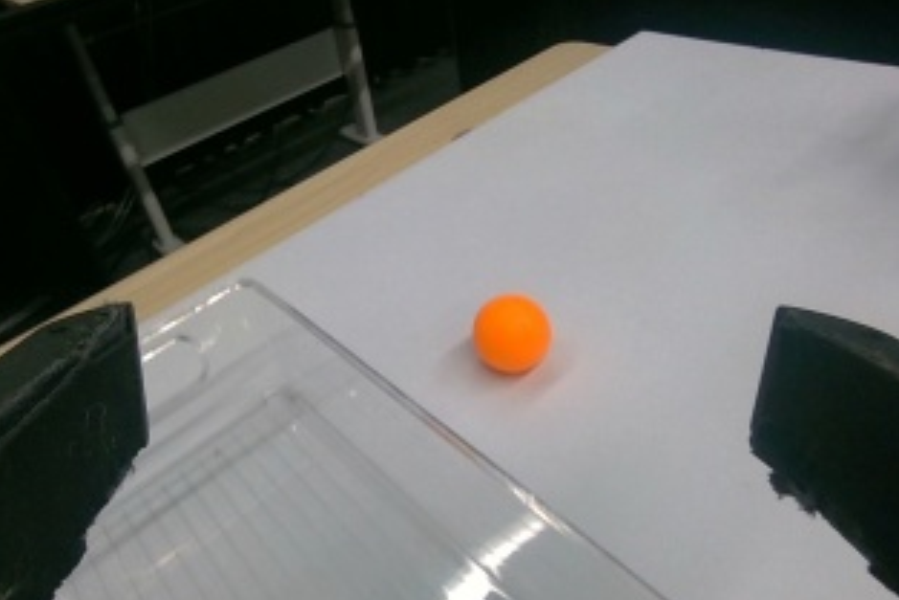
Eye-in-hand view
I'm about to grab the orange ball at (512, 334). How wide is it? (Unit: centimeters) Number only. 4.2
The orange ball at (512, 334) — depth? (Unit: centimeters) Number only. 31.4
